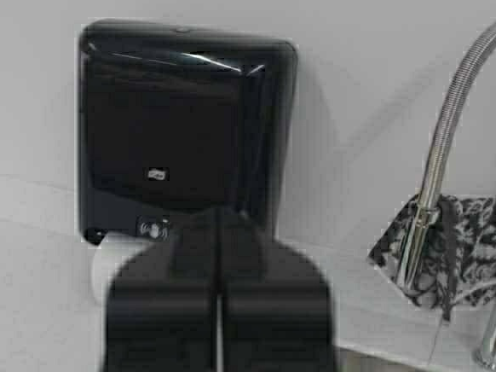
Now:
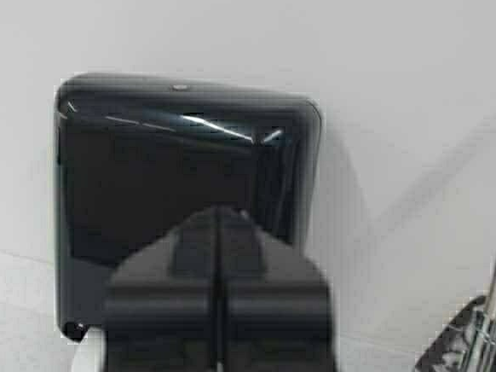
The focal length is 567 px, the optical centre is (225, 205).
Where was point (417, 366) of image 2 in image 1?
[370, 256]
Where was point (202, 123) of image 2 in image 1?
[199, 58]
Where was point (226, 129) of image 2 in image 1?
[218, 62]
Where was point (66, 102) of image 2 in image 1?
[88, 43]
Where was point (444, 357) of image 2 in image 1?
[391, 246]
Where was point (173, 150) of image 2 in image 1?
[176, 81]
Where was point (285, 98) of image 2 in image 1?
[267, 40]
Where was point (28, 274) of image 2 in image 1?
[50, 199]
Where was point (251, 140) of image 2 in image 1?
[239, 71]
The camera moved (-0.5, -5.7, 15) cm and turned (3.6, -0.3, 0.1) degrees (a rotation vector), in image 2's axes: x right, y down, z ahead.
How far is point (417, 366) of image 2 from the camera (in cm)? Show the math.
Same point in image 1: (370, 256)
Lens distortion: small
Without the rotation = (370, 256) rotated by (-3.6, 0.3, -0.1) degrees = (374, 292)
Parallax in y = 292 - 366 = -74 px
Pixels from centre = 292 - 205 = 87 px
Depth = (focal length * move down - pixels from centre * move ahead) / parallax = (567 * (-5.7) - 87 * 15) / (-74) = (-3231.9 - 1305) / (-74) = -4536.9 / (-74) = 61.3 cm
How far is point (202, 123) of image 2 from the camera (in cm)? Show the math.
Same point in image 1: (199, 58)
Lens distortion: small
Without the rotation = (199, 58) rotated by (-3.6, 0.3, -0.1) degrees = (202, 96)
Parallax in y = 96 - 123 = -27 px
Pixels from centre = 96 - 205 = -109 px
Depth = (focal length * move down - pixels from centre * move ahead) / parallax = (567 * (-5.7) - (-109) * 15) / (-27) = (-3231.9 - (-1635)) / (-27) = -1596.9 / (-27) = 59.1 cm
